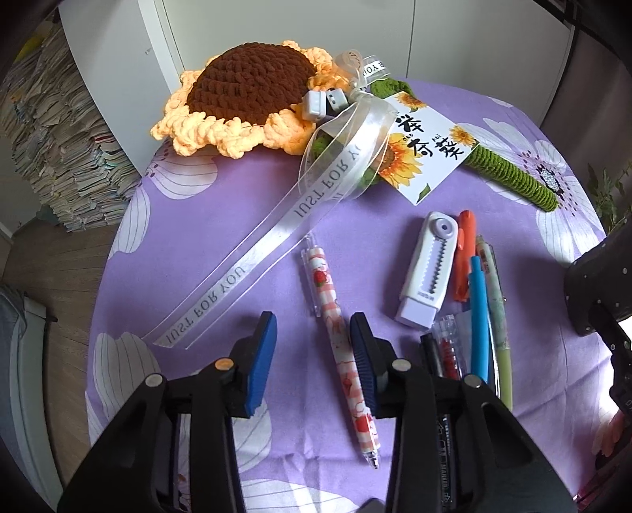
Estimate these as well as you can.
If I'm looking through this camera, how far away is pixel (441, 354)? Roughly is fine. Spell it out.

four inches

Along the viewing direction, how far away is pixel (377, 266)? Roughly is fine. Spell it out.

six inches

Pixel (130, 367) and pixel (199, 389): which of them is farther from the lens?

pixel (130, 367)

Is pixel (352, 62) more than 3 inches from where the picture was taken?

yes

